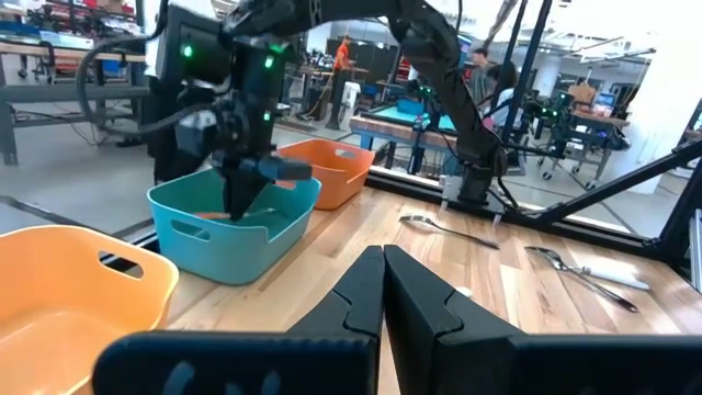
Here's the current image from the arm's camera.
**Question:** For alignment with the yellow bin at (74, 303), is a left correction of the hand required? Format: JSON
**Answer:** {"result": true}

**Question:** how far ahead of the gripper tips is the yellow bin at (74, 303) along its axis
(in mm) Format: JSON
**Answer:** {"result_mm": 152}

